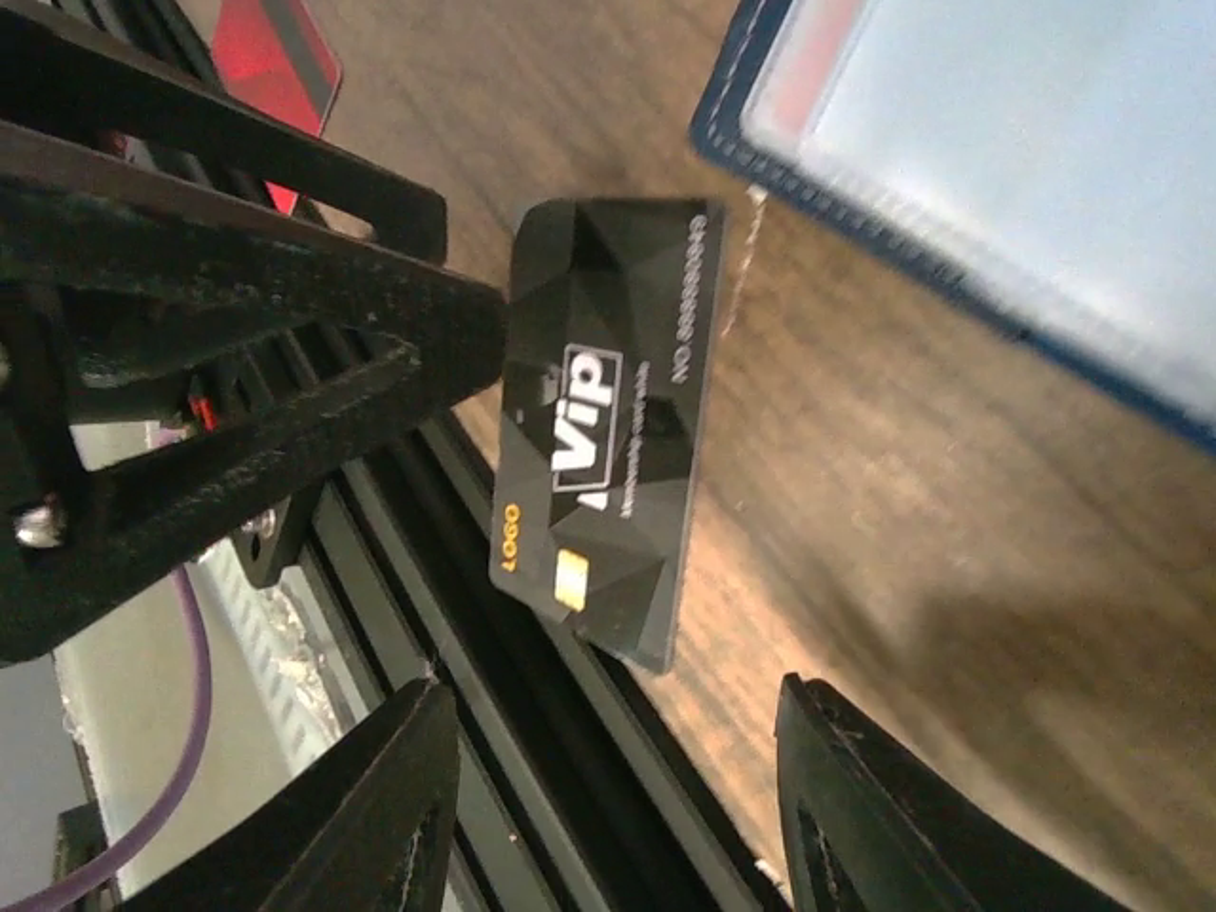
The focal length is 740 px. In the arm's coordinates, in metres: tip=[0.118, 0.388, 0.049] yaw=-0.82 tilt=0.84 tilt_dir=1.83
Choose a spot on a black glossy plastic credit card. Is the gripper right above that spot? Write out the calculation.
Black glossy plastic credit card: at (614, 276)
Where the gripper would land: (771, 655)
Offset right in the image ≈ -0.033 m
Offset up in the image ≈ 0.063 m
Image right, in the arm's axes = (cos(yaw), sin(yaw)) = (cos(-0.82), sin(-0.82)) = (0.682, -0.731)
Image up, in the arm's axes = (-sin(yaw), cos(yaw)) = (0.731, 0.682)
Move = offset right × image right + offset up × image up = -0.033 × (0.682, -0.731) + 0.063 × (0.731, 0.682) = (0.024, 0.067) m
New position = tip + move = (0.118, 0.388) + (0.024, 0.067) = (0.142, 0.455) m
Distance to move = √(0.024² + 0.067²) = 0.071 m
Lined up (within 0.02 m)? 0.071 ≥ 0.02, so no
